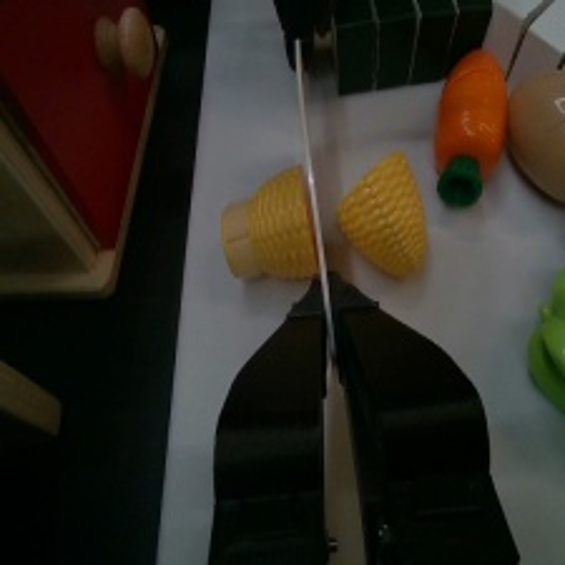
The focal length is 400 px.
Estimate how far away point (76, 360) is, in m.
0.182
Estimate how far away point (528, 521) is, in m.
0.158
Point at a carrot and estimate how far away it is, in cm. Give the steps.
Pixel: (473, 114)
Opposite edges: (438, 126), (505, 126)
Size in pixels = 505 - 438 = 67 px
Physical size ≈ 3.4 cm
Depth = focal length × physical size / size in pixels = 400 × 3.4 / 67 = 20.3 cm
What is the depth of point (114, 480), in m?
0.162
